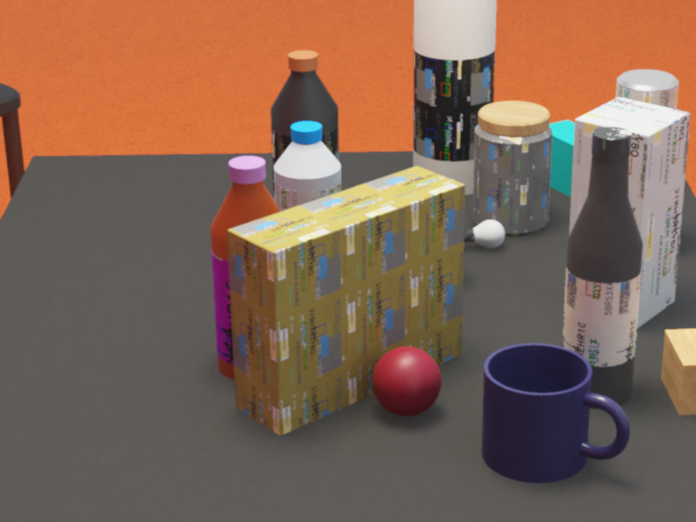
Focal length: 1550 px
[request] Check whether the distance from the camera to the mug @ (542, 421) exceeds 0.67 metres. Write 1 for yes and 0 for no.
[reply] 1
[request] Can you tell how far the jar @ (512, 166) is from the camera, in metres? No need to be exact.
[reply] Depth: 1.6 metres.
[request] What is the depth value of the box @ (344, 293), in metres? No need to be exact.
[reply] Around 1.2 metres.
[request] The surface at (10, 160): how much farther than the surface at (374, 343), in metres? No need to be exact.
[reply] Roughly 1.3 metres.
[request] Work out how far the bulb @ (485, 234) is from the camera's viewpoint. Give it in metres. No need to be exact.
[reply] Approximately 1.6 metres.
